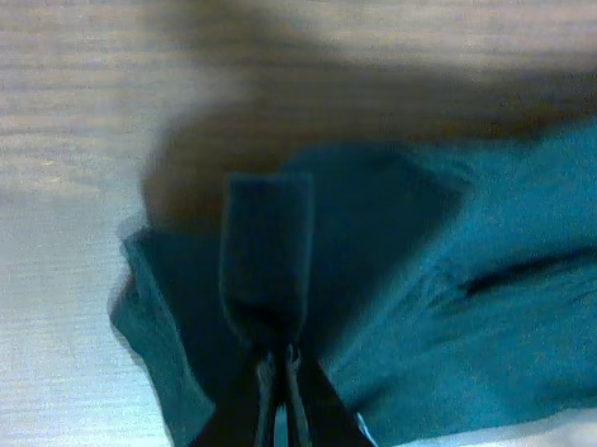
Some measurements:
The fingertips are 15 cm off the table.
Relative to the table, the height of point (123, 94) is 0 cm.
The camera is 23 cm above the table.
